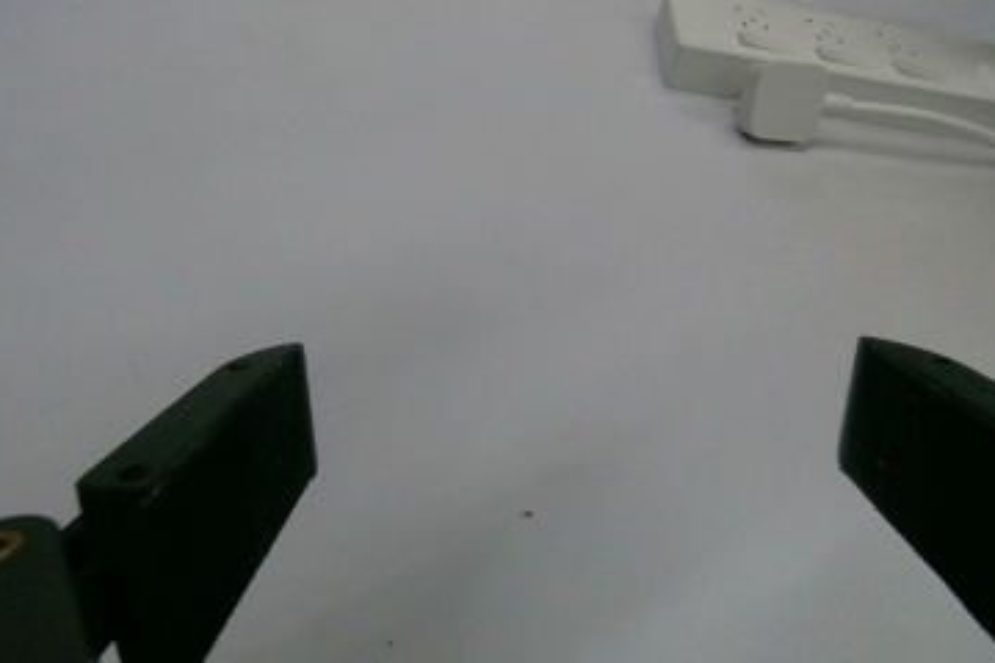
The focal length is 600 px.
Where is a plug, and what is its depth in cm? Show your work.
Pixel: (783, 89)
Endpoints: (743, 97), (822, 105)
Size in pixels = √((822 − 743)² + (105 − 97)²) = 79 px
Real size ≈ 3.9 cm
Depth = focal length × real size / size in pixels = 600 × 3.9 / 79 = 29.6 cm
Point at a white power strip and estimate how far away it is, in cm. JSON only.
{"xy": [927, 75], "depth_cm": 32.7}
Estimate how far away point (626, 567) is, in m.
0.153
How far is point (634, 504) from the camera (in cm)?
16.5
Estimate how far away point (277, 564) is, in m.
0.142
